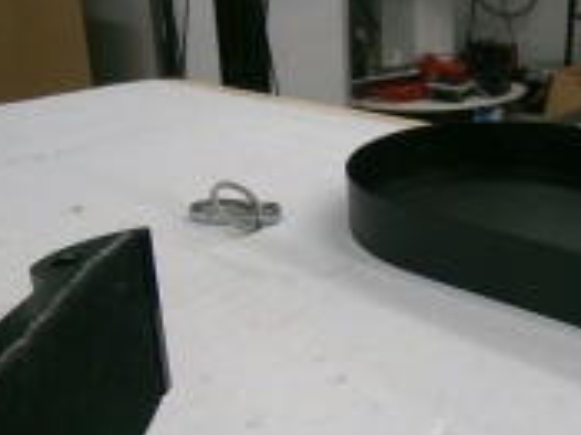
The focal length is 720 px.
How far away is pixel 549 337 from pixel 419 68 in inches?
122.91

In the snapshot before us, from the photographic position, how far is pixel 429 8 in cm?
321.5

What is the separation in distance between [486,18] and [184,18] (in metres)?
2.11

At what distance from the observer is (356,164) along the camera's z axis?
374mm

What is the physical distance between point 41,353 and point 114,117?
566 mm

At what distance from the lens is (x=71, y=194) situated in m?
0.43

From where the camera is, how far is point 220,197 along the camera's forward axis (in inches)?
15.44

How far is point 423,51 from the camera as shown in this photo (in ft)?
10.69

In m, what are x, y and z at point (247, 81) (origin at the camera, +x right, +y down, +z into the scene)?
(-0.081, -0.277, 1.513)

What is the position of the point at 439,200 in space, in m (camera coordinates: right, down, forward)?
(0.080, -0.009, 0.377)

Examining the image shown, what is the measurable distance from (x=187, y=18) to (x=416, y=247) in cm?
188.7

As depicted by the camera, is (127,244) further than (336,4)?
No

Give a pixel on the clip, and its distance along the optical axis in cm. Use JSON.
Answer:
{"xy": [234, 210], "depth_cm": 37.3}

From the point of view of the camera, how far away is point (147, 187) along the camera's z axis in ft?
1.41

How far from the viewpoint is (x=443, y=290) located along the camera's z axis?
284 mm

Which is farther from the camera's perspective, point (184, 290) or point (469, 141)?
point (469, 141)

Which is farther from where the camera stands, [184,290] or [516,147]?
[516,147]

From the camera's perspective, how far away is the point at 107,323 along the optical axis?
3.11 inches
